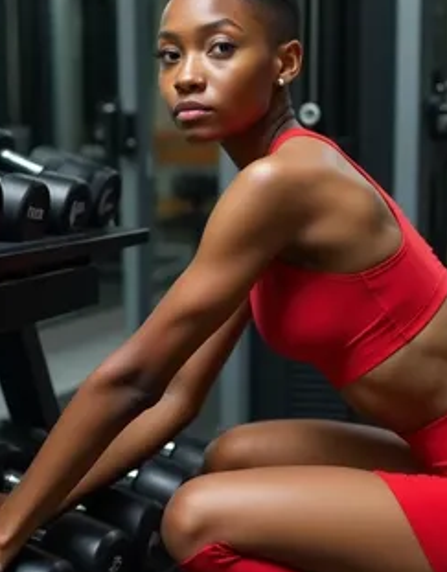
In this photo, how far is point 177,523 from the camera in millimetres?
1697

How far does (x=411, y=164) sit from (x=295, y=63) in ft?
4.77

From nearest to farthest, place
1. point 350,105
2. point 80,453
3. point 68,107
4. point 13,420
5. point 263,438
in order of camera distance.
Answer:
point 80,453 → point 263,438 → point 13,420 → point 350,105 → point 68,107

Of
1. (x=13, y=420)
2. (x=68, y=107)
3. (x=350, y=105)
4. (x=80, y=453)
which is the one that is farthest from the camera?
(x=68, y=107)

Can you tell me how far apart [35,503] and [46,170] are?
78 cm

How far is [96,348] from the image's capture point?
16.0 ft

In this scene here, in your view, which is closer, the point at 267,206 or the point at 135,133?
the point at 267,206

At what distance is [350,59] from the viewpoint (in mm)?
3212

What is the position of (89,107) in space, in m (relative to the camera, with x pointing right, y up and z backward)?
(-0.69, 0.92, -6.79)

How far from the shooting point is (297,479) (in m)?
1.69

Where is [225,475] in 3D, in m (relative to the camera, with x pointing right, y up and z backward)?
(0.00, -0.25, -1.73)

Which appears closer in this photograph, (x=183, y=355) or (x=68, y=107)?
(x=183, y=355)

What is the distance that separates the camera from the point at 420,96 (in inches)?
123

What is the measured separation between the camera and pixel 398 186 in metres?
3.15

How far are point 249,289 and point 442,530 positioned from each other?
39cm

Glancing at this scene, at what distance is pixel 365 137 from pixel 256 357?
622 mm

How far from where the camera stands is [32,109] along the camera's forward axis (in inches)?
254

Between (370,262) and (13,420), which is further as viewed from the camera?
(13,420)

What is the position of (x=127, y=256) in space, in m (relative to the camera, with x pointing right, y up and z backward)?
(-0.27, 0.08, -3.73)

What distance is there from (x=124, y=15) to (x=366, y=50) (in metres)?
0.69

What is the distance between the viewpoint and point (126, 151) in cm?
346

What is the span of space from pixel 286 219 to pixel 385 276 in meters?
0.15

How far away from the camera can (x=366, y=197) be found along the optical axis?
1.65m
